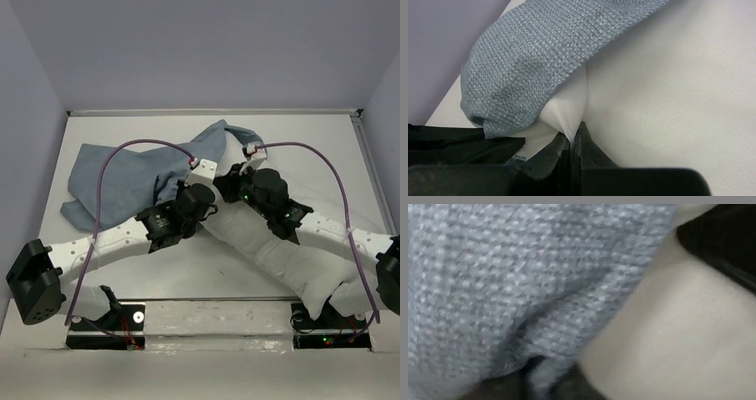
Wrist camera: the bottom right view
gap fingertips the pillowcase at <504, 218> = 6.8 cm
